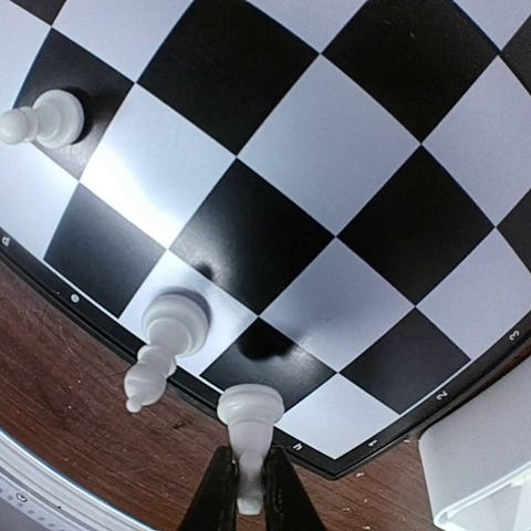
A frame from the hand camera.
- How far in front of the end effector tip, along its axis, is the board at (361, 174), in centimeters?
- ~2.4 cm.
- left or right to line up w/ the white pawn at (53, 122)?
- Left.
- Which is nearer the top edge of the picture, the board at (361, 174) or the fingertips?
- The board at (361, 174).
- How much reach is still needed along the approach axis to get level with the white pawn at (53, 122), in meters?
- ~0.024 m.
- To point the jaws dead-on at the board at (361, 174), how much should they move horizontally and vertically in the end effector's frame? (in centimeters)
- 2.6 cm right, 7.2 cm up.
